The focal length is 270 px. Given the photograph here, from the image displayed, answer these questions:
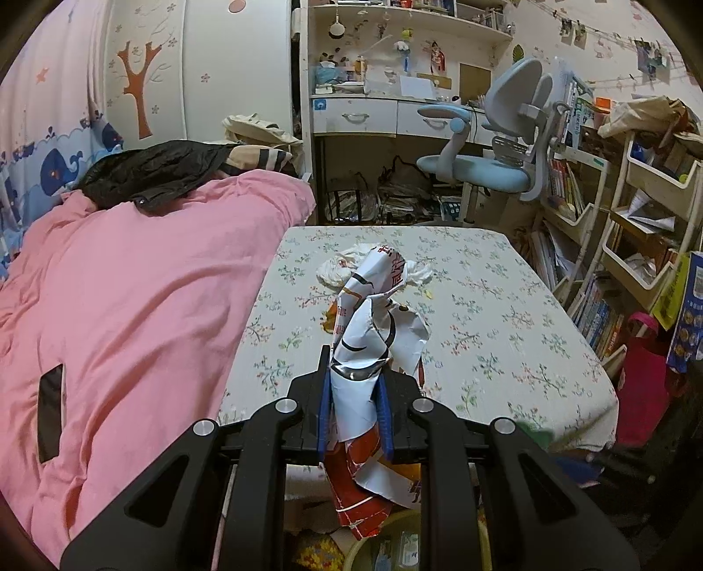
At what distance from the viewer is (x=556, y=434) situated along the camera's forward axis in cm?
19.5

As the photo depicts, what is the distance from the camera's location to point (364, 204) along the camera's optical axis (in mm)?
1599

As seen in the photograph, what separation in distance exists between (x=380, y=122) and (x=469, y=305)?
111.5 centimetres

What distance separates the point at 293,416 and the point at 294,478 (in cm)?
18.4

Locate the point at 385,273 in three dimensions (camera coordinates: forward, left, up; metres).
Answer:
(0.114, -0.015, 0.005)

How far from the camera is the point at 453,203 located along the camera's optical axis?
1.534 metres

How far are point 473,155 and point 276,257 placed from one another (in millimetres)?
1353

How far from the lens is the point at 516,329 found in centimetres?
32.7

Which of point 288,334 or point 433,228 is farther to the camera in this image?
point 433,228

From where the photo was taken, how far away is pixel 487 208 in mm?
1122

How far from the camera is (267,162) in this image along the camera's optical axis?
79.7 cm

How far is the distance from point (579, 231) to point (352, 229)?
0.833 metres

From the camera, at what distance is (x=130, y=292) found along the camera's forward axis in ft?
0.912

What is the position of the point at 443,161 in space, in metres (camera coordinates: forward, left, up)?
(0.741, -0.292, 0.383)

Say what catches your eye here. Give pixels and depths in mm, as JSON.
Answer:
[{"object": "blue desk chair", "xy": [483, 171], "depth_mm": 710}, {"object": "black garment", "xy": [149, 171], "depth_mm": 677}, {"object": "pink duvet", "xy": [123, 299], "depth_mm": 266}]

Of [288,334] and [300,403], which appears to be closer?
[300,403]

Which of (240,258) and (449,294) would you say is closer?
(449,294)

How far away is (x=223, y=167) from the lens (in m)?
0.717
